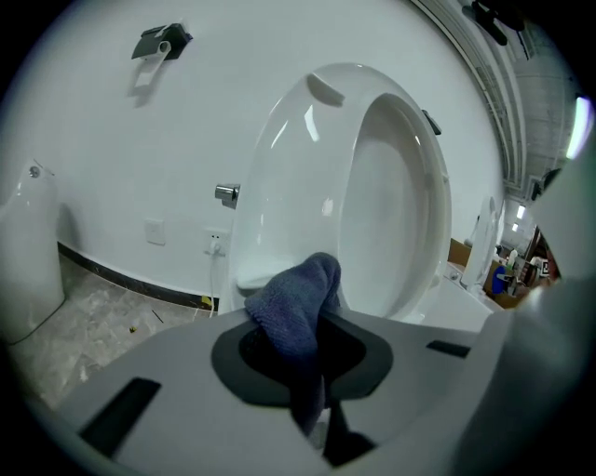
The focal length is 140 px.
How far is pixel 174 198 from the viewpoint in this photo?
1.199 ft

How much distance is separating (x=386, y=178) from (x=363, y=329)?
198 millimetres

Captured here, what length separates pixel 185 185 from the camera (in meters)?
0.362

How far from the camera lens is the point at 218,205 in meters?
0.411

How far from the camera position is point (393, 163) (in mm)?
177

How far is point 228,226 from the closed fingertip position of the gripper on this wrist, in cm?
41.7

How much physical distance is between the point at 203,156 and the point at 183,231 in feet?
0.846

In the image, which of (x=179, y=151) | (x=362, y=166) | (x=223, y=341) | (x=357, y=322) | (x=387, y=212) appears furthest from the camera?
(x=179, y=151)

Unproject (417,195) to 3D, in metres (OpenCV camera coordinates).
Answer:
(0.204, -0.068, 0.194)

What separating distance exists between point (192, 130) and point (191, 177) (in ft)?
0.486

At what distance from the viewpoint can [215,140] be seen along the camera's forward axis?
13.36 inches

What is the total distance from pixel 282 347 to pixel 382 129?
10.77 inches

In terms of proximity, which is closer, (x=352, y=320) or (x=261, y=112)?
(x=352, y=320)

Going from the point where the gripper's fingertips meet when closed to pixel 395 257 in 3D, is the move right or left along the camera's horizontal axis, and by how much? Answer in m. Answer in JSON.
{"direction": "right", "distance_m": 0.154}

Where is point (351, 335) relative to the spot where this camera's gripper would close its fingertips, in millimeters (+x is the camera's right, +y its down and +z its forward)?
(19, -3, -51)

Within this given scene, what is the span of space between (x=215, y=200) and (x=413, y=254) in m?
0.531

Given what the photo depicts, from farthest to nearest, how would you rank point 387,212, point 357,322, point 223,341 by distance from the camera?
point 387,212
point 357,322
point 223,341

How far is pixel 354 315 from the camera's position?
0.078m

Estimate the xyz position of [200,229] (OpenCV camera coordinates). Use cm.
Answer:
(-33.2, -2.1, 42.1)

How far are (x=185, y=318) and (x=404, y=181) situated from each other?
0.825 metres

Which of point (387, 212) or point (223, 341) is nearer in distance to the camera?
point (223, 341)

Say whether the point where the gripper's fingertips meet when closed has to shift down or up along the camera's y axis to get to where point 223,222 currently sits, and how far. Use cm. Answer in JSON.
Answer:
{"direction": "up", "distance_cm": 9.6}

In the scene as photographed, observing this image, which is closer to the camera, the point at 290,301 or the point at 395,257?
the point at 290,301

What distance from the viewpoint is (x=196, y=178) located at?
366 mm

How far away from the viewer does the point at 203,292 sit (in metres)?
0.501

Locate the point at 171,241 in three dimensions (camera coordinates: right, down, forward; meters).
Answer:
(-0.460, 0.022, 0.408)

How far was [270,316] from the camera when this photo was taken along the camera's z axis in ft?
0.229
